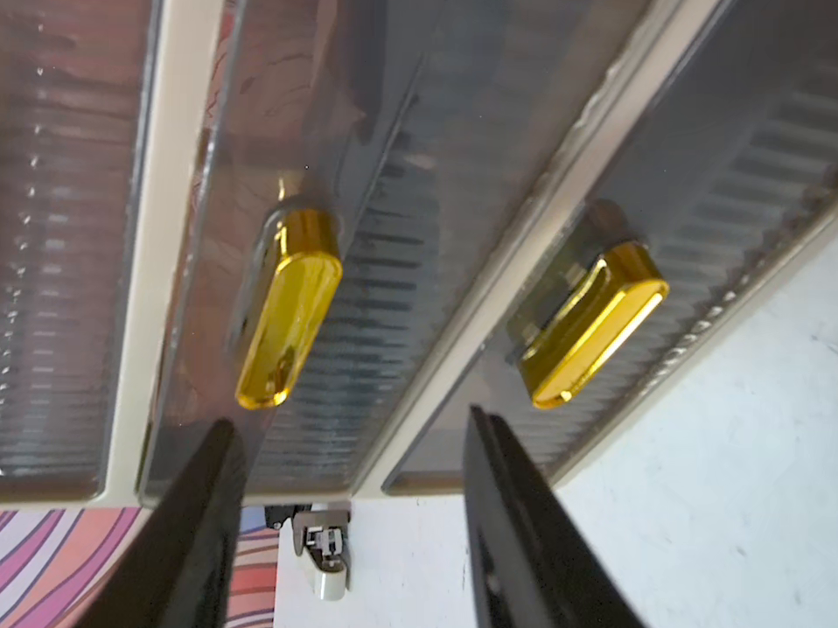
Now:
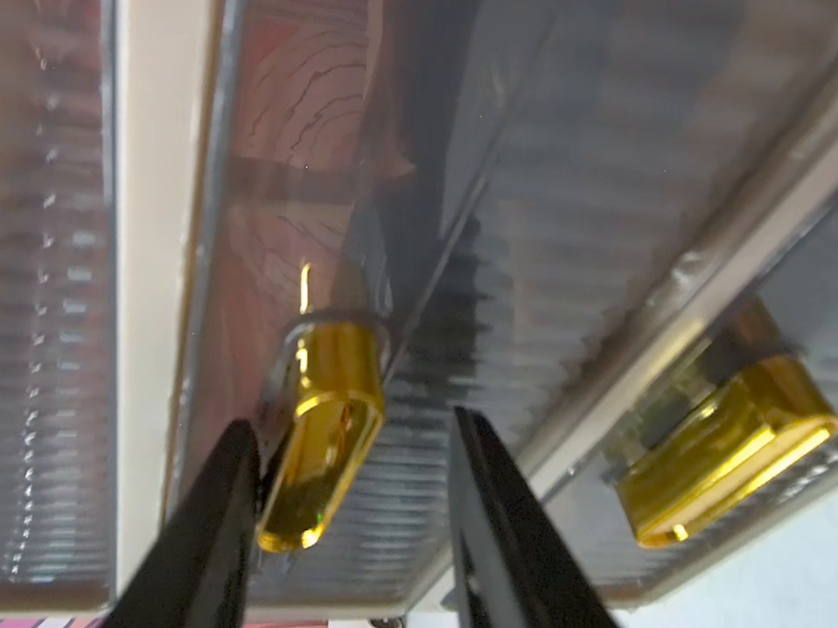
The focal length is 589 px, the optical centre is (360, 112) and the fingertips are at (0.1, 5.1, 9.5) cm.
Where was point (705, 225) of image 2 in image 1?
[566, 131]
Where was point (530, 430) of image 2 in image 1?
[452, 310]
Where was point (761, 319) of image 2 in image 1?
[613, 211]
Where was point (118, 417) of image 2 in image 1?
[129, 295]
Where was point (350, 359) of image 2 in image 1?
[316, 234]
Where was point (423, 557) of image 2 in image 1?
[368, 438]
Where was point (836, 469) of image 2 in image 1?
[691, 351]
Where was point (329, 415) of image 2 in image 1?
[299, 277]
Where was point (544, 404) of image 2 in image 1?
[463, 286]
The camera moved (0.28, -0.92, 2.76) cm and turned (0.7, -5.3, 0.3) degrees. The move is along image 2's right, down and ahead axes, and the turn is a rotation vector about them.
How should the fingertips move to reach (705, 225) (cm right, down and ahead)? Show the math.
Same point in image 1: (566, 131)
Lens distortion: small
With the camera's turn undone = (566, 131) rotated by (-0.7, 5.3, -0.3) degrees = (630, 138)
Disparity in y = 138 - 225 = -87 px
Pixels from centre = 138 - 112 = 26 px
Depth = (focal length * move down - pixels from centre * move ahead) / disparity = (589 * (-0.92) - 26 * 2.76) / (-87) = (-541.88 - 71.76) / (-87) = -613.64 / (-87) = 7.1 cm
Right of the camera = (x - centre x) * depth / focal length = (705 - 360) * 7.1 / 589 = 4.2 cm
Down from the camera = (y - centre y) * depth / focal length = (225 - 112) * 7.1 / 589 = 1.4 cm
Offset = (right, down, depth) - fingertips = (4.2, 1.4, 7.1) - (0.1, 5.1, 9.5) = (4.1, -3.7, -2.4) cm
Between the fingers? no
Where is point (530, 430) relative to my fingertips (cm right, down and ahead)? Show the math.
Same point in image 1: (452, 310)
Lens distortion: small
With the camera's turn undone = (452, 310) rotated by (-0.7, 5.3, -0.3) degrees = (510, 321)
Disparity in y = 321 - 430 = -109 px
Pixels from centre = 321 - 112 = 209 px
Depth = (focal length * move down - pixels from centre * move ahead) / disparity = (589 * (-0.92) - 209 * 2.76) / (-109) = (-541.88 - 576.84) / (-109) = -1118.72 / (-109) = 10.3 cm
Right of the camera: about 3.0 cm
Down from the camera: about 5.2 cm
Offset = (right, down, depth) - fingertips = (3.0, 5.2, 10.3) - (0.1, 5.1, 9.5) = (2.9, 0.1, 0.8) cm
Between the fingers? maybe
